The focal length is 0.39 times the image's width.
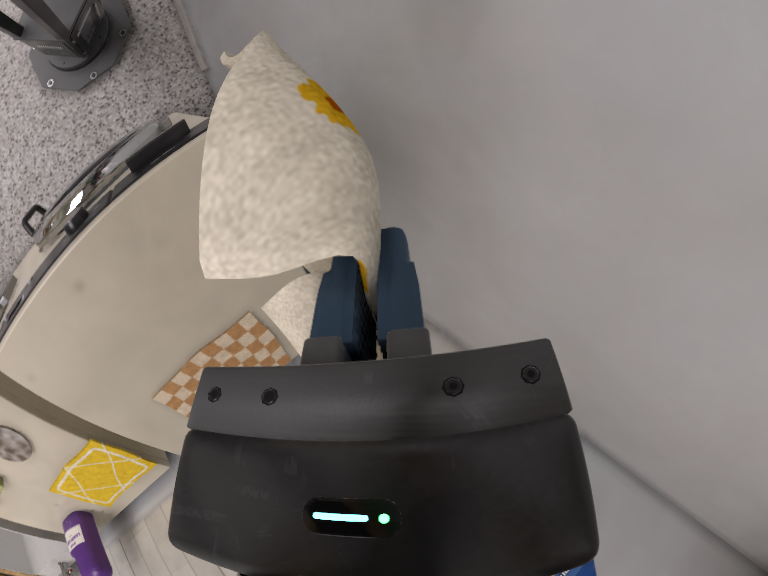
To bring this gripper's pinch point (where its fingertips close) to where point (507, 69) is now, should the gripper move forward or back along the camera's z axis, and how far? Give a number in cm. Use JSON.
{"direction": "forward", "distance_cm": 8.5}

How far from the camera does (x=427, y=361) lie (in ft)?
0.216

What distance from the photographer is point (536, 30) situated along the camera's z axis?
0.539 ft

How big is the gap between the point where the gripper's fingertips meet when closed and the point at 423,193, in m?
0.359

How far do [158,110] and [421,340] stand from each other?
1.286 metres

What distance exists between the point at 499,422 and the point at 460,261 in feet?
1.538

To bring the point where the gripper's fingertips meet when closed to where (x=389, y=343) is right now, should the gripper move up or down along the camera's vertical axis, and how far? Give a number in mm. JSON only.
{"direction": "down", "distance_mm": 25}

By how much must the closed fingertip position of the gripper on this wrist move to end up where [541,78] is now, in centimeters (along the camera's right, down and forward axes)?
(14.6, -18.0, 6.7)

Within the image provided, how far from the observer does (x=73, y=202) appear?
323 millimetres

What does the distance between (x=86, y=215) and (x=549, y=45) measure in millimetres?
625

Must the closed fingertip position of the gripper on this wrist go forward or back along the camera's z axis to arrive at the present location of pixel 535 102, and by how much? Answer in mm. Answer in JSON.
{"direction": "forward", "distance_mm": 90}

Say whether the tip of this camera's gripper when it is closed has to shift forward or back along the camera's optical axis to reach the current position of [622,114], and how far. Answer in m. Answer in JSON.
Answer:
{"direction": "forward", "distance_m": 0.031}

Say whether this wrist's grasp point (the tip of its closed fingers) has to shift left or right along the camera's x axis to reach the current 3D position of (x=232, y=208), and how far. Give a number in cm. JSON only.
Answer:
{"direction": "left", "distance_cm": 4.4}

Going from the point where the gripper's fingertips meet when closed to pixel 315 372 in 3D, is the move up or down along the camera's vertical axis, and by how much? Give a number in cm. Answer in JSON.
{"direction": "down", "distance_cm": 3.1}

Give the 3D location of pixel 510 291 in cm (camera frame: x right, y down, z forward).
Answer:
(20.2, 0.6, 44.8)

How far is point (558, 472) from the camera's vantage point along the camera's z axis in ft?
0.139

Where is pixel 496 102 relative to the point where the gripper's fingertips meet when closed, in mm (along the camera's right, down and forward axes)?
(120, -182, 122)

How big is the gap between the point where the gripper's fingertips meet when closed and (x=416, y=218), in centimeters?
40.7

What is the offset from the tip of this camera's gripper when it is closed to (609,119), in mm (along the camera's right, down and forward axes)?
(197, -134, 44)

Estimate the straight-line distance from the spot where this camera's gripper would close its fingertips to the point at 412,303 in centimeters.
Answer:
4.8
